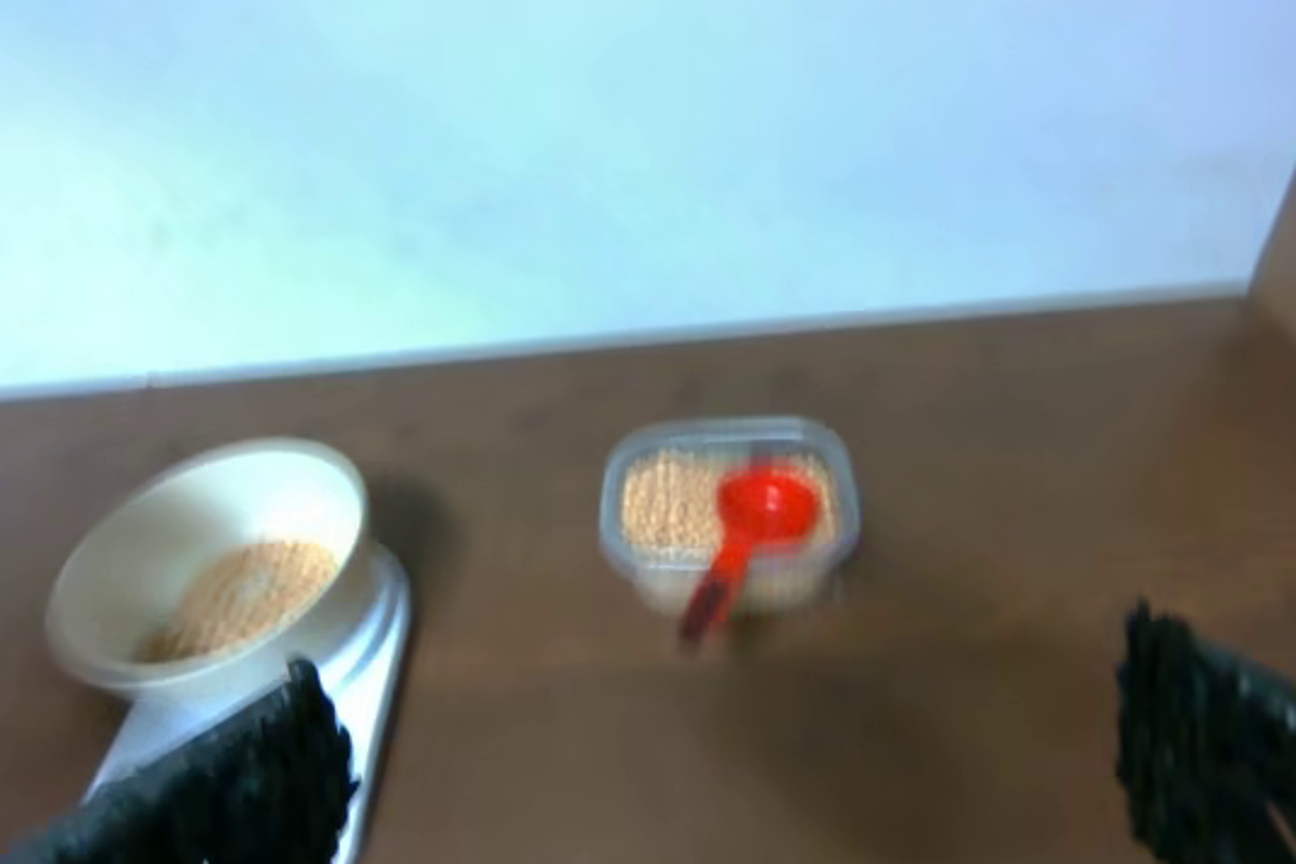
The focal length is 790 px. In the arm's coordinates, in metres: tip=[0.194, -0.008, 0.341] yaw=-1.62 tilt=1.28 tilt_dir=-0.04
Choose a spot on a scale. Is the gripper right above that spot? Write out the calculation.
Scale: pixel (360, 668)
Going straight down, the gripper lands: below the image
Gap right in the image ≈ -0.219 m
Gap up in the image ≈ 0.210 m
Image right, in the arm's axes = (cos(yaw), sin(yaw)) = (cos(-1.62), sin(-1.62)) = (-0.049, -0.999)
Image up, in the arm's axes = (-sin(yaw), cos(yaw)) = (0.999, -0.049)
Move = gap right · image right + gap up · image up = -0.219 · (-0.049, -0.999) + 0.210 · (0.999, -0.049) = (0.221, 0.208) m
Goal = tip + move = (0.194, -0.008) + (0.221, 0.208) = (0.415, 0.200) m
Distance to move = √(0.221² + 0.208²) = 0.303 m
Lined up (within 0.02 m)? 0.303 ≥ 0.02, so no
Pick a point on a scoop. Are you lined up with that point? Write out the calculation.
Scoop: pixel (765, 496)
Going straight down, the gripper lands: below the image
Gap right in the image ≈ 0.028 m
Gap up in the image ≈ 0.302 m
Image right, in the arm's axes = (cos(yaw), sin(yaw)) = (cos(-1.62), sin(-1.62)) = (-0.049, -0.999)
Image up, in the arm's axes = (-sin(yaw), cos(yaw)) = (0.999, -0.049)
Move = gap right · image right + gap up · image up = 0.028 · (-0.049, -0.999) + 0.302 · (0.999, -0.049) = (0.300, -0.043) m
Goal = tip + move = (0.194, -0.008) + (0.300, -0.043) = (0.494, -0.051) m
Distance to move = √(0.300² + (-0.043)²) = 0.303 m
Lined up (within 0.02 m)? 0.303 ≥ 0.02, so no
